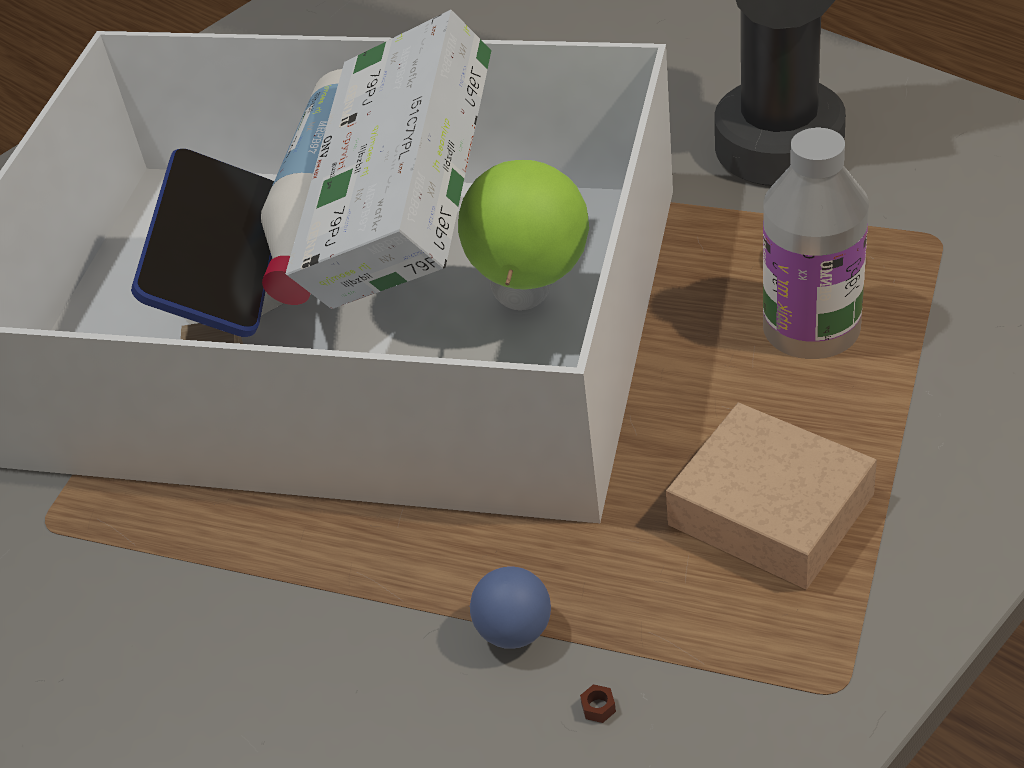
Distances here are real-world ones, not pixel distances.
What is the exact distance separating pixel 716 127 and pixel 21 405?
49.9cm

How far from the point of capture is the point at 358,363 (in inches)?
32.55

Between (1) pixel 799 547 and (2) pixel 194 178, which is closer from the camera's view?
(1) pixel 799 547

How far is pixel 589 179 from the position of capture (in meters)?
1.09

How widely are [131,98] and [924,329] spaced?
57.8 cm

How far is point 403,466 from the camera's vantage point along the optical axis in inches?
34.70

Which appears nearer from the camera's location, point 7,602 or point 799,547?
point 799,547

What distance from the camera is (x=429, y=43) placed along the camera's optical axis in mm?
930

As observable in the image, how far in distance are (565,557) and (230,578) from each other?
0.626ft

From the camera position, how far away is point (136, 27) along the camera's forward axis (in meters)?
2.59

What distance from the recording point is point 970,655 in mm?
794

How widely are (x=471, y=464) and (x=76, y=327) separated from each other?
0.34 metres

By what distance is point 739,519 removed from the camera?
32.76 inches

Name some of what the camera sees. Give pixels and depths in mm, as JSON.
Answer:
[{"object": "box", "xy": [391, 163], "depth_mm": 887}, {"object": "bottle", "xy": [814, 250], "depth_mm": 892}]

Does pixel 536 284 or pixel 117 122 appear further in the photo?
pixel 117 122

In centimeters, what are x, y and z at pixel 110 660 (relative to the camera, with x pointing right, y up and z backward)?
(-22.0, -15.1, -85.2)

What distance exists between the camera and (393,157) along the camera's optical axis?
88.9cm

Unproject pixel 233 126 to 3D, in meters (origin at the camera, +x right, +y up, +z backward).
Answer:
(-0.200, 0.185, -1.119)
